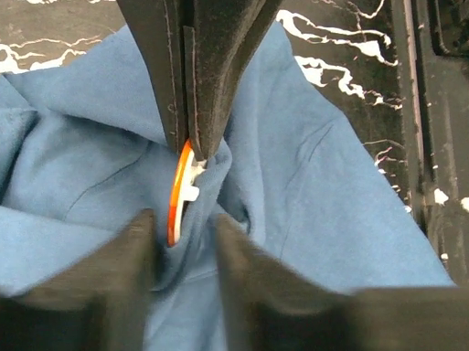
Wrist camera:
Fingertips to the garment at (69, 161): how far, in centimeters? From the fingertips, the distance to the garment comes to 10.9cm.
